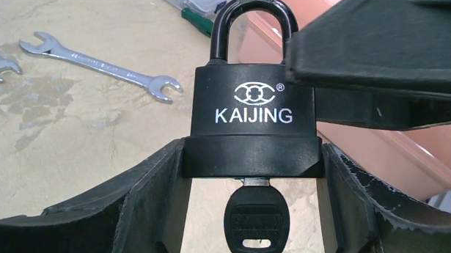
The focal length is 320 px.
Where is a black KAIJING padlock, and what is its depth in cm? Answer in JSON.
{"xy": [254, 112], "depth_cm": 12.7}
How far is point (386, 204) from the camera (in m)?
0.08
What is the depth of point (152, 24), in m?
0.56
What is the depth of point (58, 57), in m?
0.44
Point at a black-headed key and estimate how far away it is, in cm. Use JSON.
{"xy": [255, 221], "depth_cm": 12.0}
